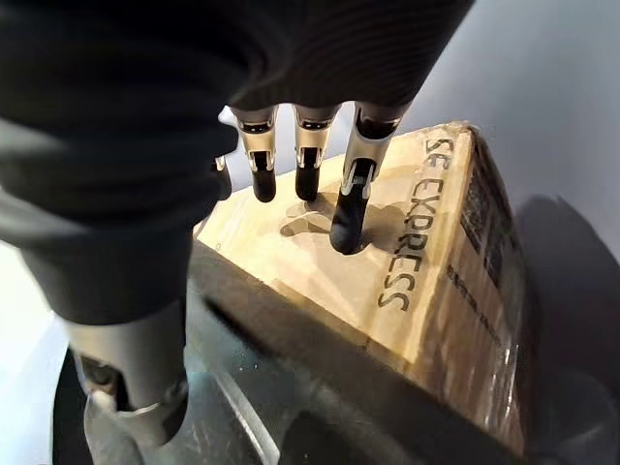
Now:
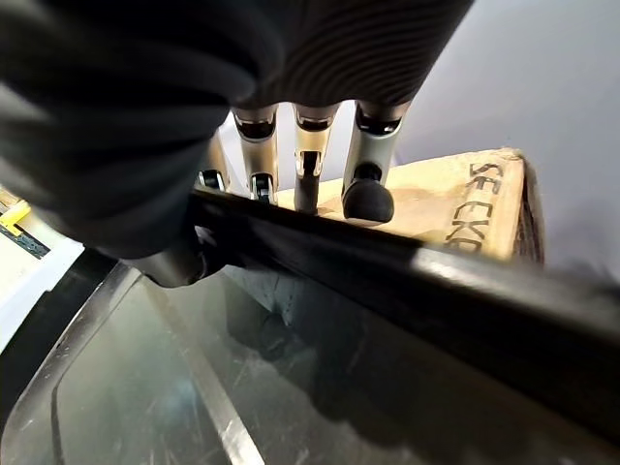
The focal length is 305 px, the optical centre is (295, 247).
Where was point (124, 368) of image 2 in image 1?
hidden
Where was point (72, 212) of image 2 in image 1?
on the gripper
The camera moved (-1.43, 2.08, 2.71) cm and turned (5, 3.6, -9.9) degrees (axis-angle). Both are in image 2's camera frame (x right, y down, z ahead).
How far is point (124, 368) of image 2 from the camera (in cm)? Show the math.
Match in image 1: hidden, so can't triangulate
Depth: about 16.2 cm
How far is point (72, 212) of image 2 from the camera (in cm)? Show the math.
Match in image 1: it moves with the camera, so can't triangulate
Depth: about 6.2 cm
